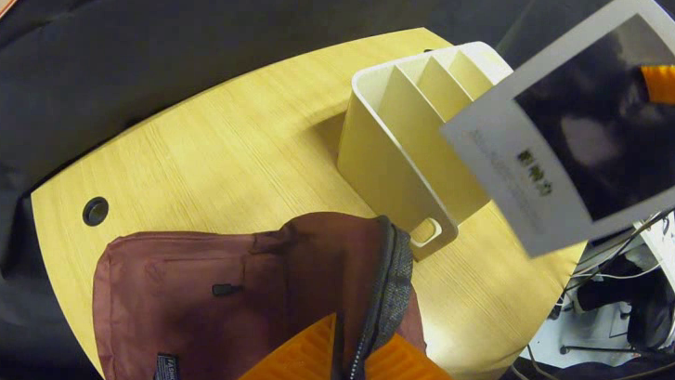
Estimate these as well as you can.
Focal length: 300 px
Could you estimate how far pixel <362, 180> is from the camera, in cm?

45.1

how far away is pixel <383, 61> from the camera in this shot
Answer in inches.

27.1

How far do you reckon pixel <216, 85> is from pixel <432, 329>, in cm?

65.6

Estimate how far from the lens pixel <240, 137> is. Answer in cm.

50.9

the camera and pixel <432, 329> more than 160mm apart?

yes

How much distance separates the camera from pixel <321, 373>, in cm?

8.6

